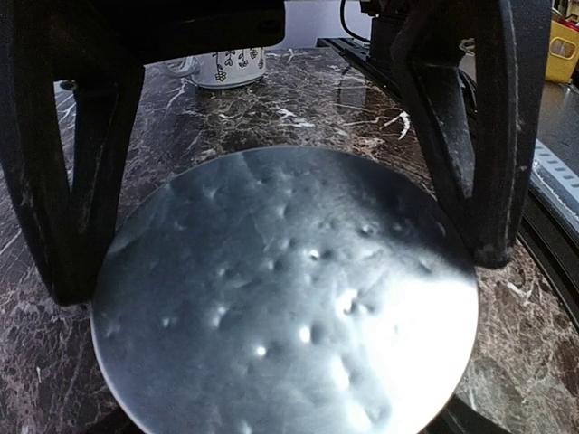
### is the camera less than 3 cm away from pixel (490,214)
No.

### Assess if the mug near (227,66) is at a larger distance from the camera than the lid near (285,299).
Yes.

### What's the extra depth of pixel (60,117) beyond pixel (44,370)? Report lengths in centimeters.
21 cm.

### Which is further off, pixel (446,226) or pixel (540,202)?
Pixel (540,202).

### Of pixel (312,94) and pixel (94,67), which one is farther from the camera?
Pixel (312,94).

